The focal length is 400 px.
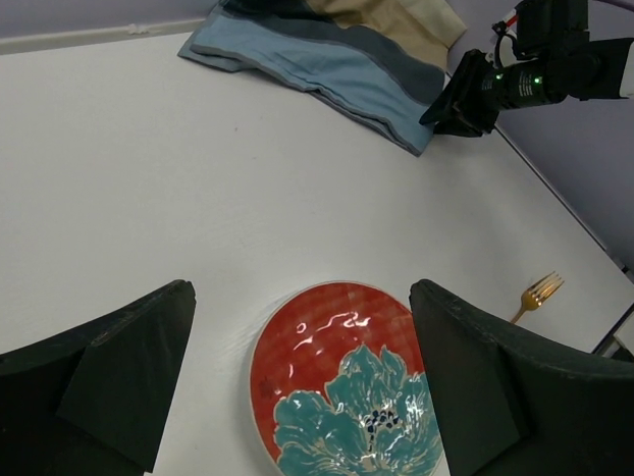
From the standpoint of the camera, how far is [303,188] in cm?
51.1

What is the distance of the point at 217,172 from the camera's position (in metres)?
0.481

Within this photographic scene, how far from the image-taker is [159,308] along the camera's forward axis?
0.119 m

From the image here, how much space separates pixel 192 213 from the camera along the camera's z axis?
17.47 inches

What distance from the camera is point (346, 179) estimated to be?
1.782 ft

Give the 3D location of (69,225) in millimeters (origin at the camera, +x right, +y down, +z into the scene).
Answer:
(-248, -12, 396)

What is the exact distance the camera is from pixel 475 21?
741 mm

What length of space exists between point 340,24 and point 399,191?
0.337m

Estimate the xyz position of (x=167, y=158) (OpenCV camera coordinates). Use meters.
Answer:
(-0.176, -0.094, 0.469)

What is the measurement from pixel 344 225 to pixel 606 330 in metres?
0.415

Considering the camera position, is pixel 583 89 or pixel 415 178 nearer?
pixel 583 89

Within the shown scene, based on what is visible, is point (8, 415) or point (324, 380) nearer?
point (8, 415)

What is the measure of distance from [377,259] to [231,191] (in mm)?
196

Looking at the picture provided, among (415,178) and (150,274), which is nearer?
(150,274)

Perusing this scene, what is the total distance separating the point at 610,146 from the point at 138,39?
0.744m

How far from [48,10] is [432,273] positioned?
23.23 inches

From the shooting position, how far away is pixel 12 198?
0.392 m

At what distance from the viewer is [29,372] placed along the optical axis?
6.6 cm

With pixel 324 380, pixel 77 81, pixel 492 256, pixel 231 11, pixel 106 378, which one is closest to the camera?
pixel 106 378

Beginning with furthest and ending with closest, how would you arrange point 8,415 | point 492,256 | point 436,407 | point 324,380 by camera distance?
point 492,256 > point 324,380 > point 436,407 > point 8,415

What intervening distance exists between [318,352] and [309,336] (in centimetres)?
1.8

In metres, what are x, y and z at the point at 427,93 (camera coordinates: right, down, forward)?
(0.193, -0.253, 0.696)

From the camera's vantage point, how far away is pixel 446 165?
634 millimetres
